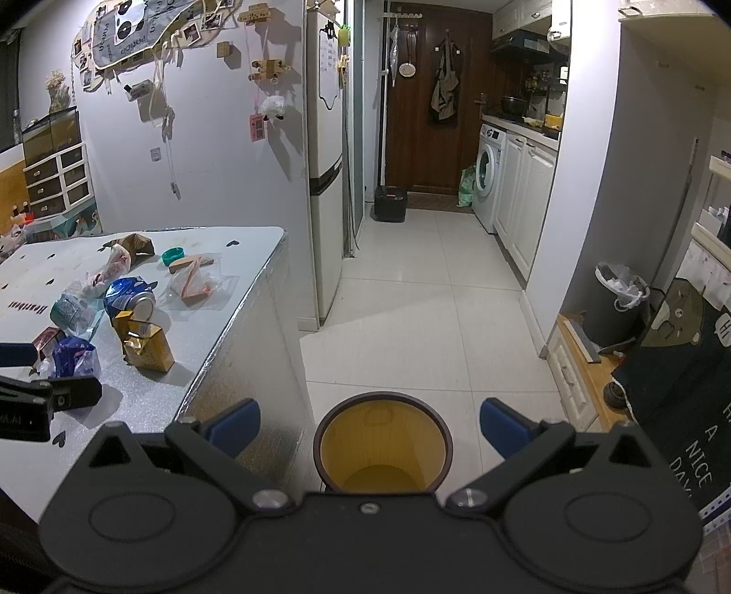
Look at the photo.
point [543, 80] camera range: 2.019 meters
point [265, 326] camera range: 0.585 meters
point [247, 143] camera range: 1.066 meters
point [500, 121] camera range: 2.068 meters
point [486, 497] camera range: 0.056 meters
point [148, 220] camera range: 1.273 meters
